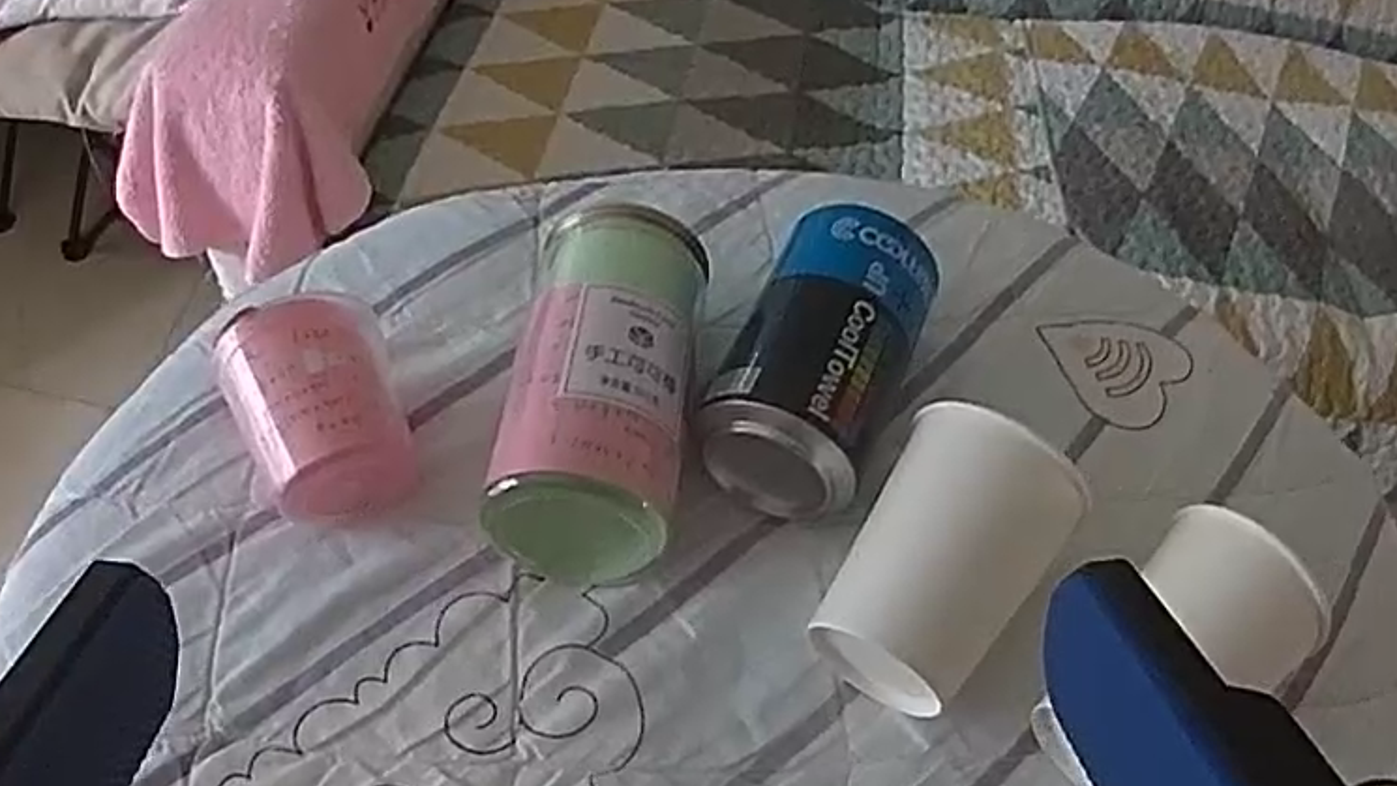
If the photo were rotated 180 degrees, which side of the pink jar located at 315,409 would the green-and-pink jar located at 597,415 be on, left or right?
Left.

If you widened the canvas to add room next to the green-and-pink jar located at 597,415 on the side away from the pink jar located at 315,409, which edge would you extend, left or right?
Right.

